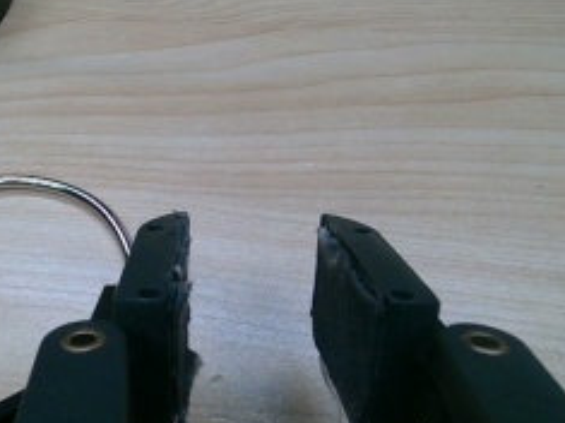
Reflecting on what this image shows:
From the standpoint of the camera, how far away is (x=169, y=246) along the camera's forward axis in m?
0.087

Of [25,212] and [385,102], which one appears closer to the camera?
[25,212]

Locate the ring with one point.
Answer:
[18,188]

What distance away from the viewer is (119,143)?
0.162m

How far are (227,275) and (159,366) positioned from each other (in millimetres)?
65

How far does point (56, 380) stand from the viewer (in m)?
0.058

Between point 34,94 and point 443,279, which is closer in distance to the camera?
point 443,279

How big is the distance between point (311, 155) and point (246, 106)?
2.9 cm

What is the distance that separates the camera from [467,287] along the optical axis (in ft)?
0.463

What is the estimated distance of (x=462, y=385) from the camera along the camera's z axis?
6.5 cm

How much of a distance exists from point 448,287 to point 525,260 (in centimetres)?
2.3

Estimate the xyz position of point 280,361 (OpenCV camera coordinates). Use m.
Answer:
(-0.001, 0.036, 0.124)

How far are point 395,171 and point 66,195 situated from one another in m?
0.098

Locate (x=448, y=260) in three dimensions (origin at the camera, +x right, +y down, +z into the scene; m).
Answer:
(0.043, 0.013, 0.146)

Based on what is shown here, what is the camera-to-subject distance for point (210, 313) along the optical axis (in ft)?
0.426

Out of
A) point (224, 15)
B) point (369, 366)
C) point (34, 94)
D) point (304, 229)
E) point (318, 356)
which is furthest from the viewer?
point (224, 15)

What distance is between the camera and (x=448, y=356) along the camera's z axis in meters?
0.070

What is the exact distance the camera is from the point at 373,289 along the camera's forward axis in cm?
7.7
